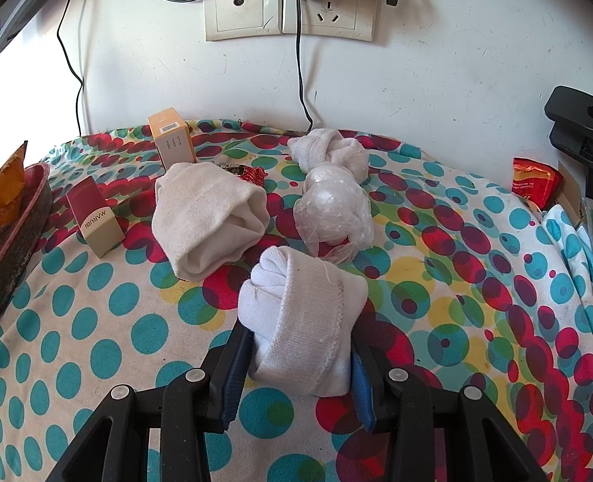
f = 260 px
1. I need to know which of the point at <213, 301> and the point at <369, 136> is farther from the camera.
the point at <369, 136>
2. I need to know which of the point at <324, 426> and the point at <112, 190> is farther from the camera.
the point at <112, 190>
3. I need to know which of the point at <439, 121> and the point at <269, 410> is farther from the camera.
the point at <439, 121>
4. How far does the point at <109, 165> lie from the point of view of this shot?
roughly 25.2 centimetres
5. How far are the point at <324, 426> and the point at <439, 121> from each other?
roughly 27.7 centimetres
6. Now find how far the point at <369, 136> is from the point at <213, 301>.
roughly 22.5 centimetres
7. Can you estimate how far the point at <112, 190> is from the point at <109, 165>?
roughly 7.2 centimetres
